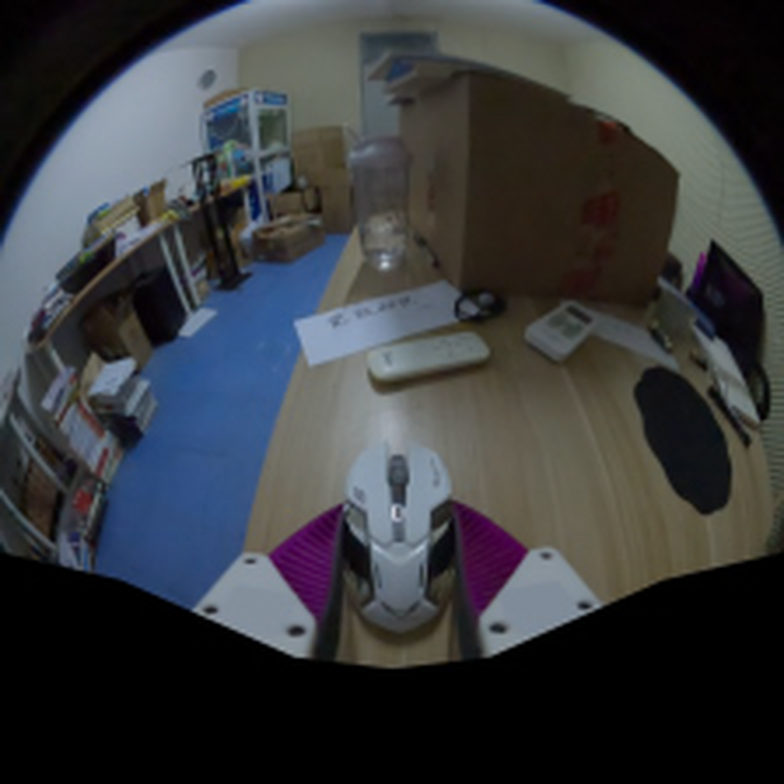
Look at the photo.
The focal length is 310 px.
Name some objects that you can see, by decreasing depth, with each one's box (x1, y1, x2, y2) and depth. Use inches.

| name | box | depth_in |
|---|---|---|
| large cardboard box | [315, 168, 354, 234] | 91.6 |
| large cardboard box | [290, 126, 354, 186] | 83.4 |
| large cardboard box | [256, 217, 326, 262] | 81.6 |
| white paper sheet | [294, 280, 458, 368] | 14.0 |
| white paper sheet | [592, 312, 679, 371] | 13.5 |
| clear plastic jar | [350, 136, 410, 273] | 12.8 |
| white calculator | [525, 301, 595, 360] | 12.3 |
| white remote control | [368, 332, 490, 382] | 11.3 |

